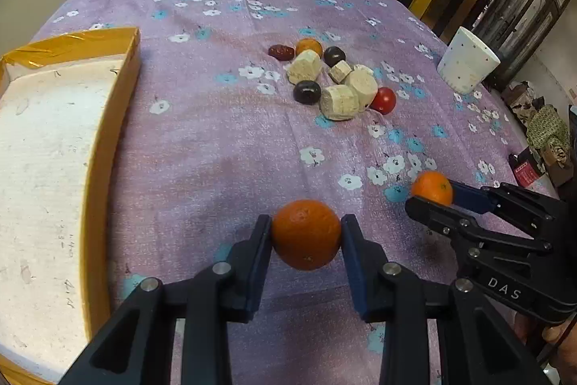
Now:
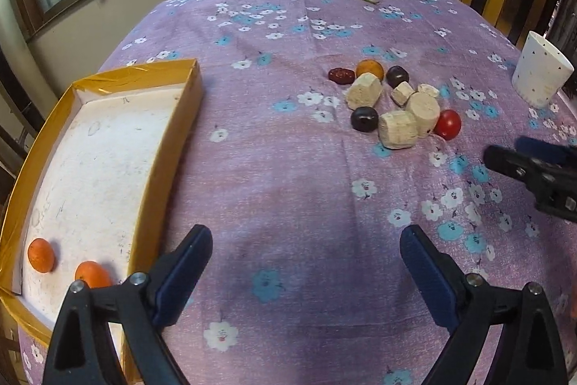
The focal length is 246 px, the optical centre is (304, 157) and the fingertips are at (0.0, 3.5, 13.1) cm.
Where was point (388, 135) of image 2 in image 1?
[332, 106]
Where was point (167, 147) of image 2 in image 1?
[108, 122]
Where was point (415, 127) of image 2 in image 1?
[356, 100]
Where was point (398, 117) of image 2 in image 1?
[341, 90]
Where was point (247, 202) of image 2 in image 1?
[197, 173]
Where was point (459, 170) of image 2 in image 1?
[397, 140]
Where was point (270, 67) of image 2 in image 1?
[209, 41]
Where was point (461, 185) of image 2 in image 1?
[401, 153]
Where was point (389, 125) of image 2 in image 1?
[333, 97]
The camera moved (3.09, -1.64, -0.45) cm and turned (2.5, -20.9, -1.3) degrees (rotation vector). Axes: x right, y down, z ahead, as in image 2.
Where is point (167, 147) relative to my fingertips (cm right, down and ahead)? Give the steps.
In image 1: (108, 122)
Lens distortion: too large to triangulate
Depth by eye ≈ 17.8 cm
Right of the camera ≈ -11.2 cm
Down from the camera ≈ -0.8 cm
From the fingertips = (right, down, depth) - fingertips = (-11.2, -0.8, 17.8) - (0.0, 3.5, 13.1) = (-11.2, -4.3, 4.7) cm
Between the fingers? no
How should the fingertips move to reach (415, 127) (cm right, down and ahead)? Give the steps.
In image 1: (356, 100)
Lens distortion: too large to triangulate
Depth by eye ≈ 19.9 cm
Right of the camera ≈ 9.6 cm
Down from the camera ≈ -2.6 cm
From the fingertips = (right, down, depth) - fingertips = (9.6, -2.6, 19.9) - (0.0, 3.5, 13.1) = (9.6, -6.1, 6.8) cm
Between the fingers? no
